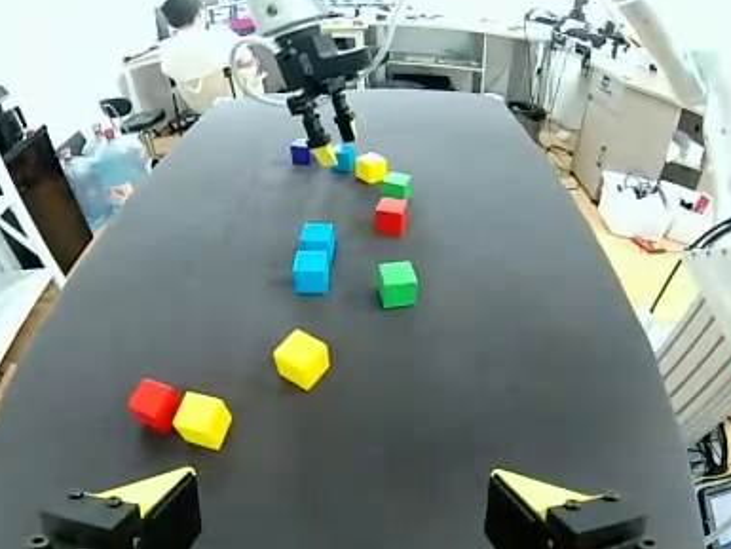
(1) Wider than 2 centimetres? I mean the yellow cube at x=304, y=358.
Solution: Yes
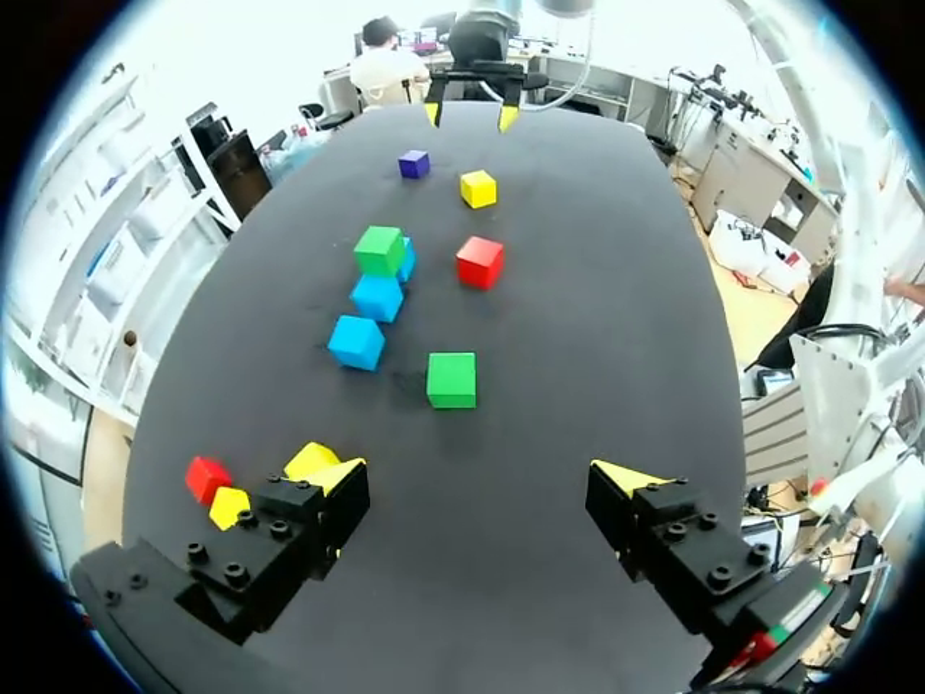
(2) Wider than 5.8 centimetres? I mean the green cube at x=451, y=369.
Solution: No
